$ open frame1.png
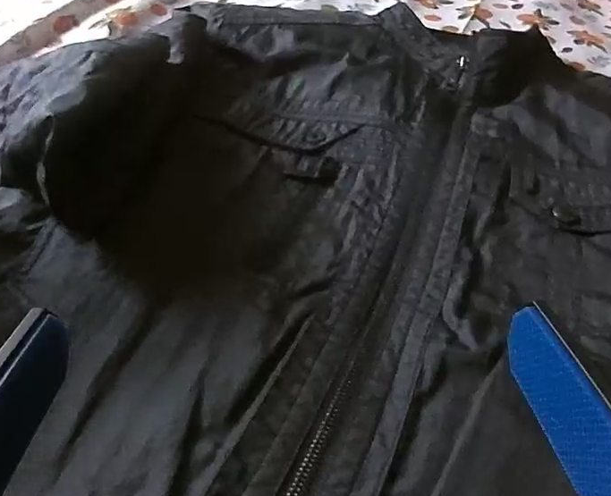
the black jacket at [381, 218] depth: 31.4 centimetres
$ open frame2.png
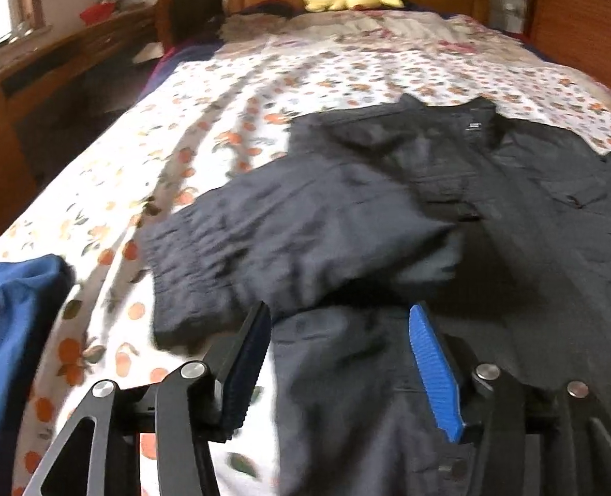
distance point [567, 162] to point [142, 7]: 216.2 centimetres
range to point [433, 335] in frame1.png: 24.8 centimetres
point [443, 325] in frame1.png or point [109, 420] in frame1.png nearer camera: point [109, 420] in frame1.png
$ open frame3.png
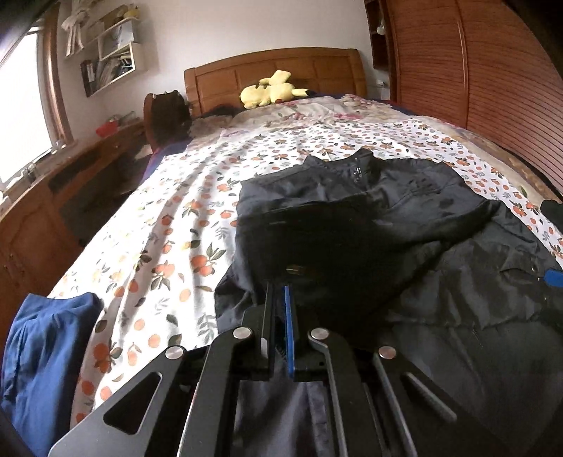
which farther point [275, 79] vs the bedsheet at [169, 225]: point [275, 79]
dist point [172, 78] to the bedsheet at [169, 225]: 175.3 centimetres
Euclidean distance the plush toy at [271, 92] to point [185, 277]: 147.1 centimetres
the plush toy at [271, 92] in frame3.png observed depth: 128.1 centimetres
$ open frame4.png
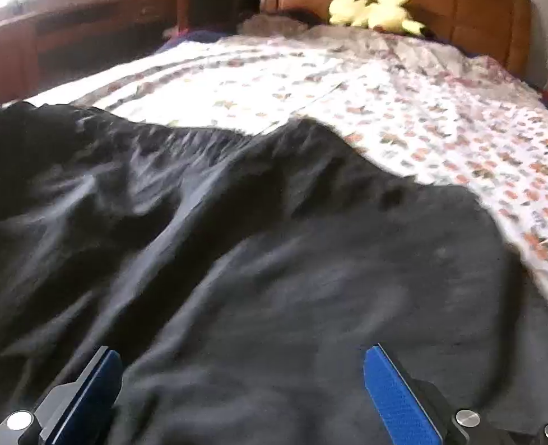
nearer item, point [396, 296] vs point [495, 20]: point [396, 296]
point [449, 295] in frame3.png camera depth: 17.1 centimetres
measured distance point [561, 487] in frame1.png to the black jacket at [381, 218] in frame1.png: 18.2 centimetres
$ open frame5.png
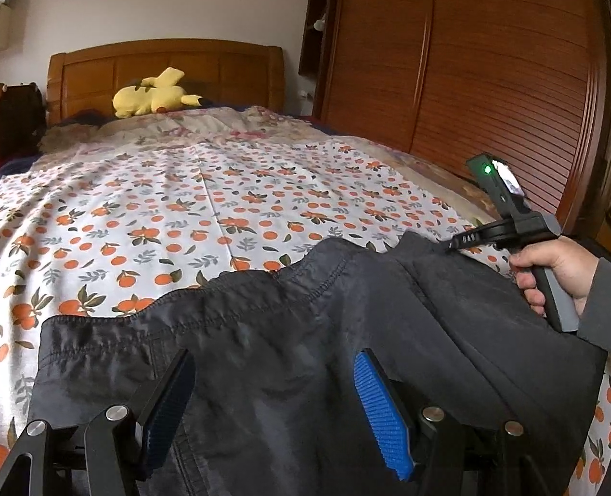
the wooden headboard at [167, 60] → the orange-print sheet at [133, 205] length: 145.0 centimetres
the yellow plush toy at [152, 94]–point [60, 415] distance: 160.2 centimetres
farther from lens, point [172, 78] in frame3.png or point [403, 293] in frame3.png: point [172, 78] in frame3.png
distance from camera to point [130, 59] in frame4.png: 147.6 centimetres
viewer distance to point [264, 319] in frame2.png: 11.3 centimetres
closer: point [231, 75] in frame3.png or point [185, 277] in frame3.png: point [185, 277] in frame3.png
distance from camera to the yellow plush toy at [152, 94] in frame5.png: 125.3 centimetres
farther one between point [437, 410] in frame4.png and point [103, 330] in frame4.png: point [103, 330] in frame4.png
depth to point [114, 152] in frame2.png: 45.7 centimetres
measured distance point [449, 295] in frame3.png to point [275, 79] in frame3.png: 165.8 centimetres
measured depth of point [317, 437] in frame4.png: 11.2 centimetres
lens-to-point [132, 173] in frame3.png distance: 107.2 centimetres
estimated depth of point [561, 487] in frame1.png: 18.2 centimetres
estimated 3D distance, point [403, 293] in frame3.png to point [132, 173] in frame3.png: 143.6 centimetres
